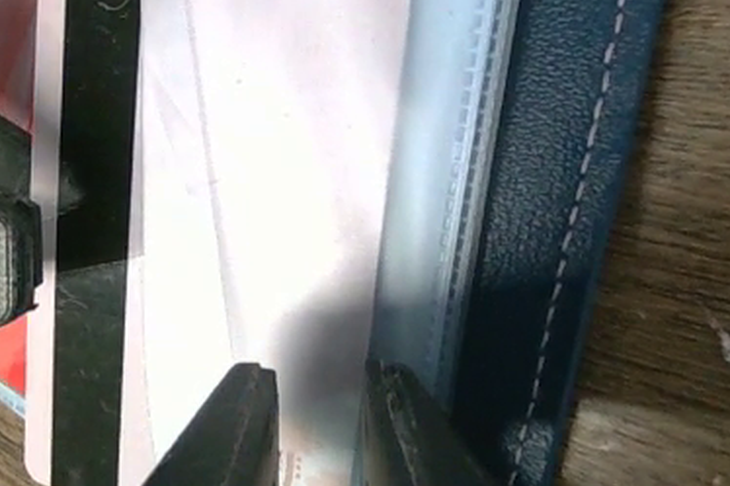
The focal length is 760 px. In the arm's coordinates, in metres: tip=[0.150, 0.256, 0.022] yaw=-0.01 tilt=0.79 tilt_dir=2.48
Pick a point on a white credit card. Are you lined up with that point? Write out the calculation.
White credit card: at (276, 118)
Going straight down, the gripper lands at: (342, 402)
Offset right in the picture ≈ -0.007 m
Offset up in the picture ≈ 0.037 m
Picture right, in the arm's axes = (cos(yaw), sin(yaw)) = (cos(-0.01), sin(-0.01)) = (1.000, -0.010)
Picture up, in the arm's axes = (-sin(yaw), cos(yaw)) = (0.010, 1.000)
Move = offset right × picture right + offset up × picture up = -0.007 × (1.000, -0.010) + 0.037 × (0.010, 1.000) = (-0.007, 0.037) m
Target = tip + move = (0.150, 0.256) + (-0.007, 0.037) = (0.143, 0.293) m
Length of the move = √((-0.007)² + 0.037²) = 0.038 m
Lined up (within 0.02 m)? 0.038 ≥ 0.02, so no
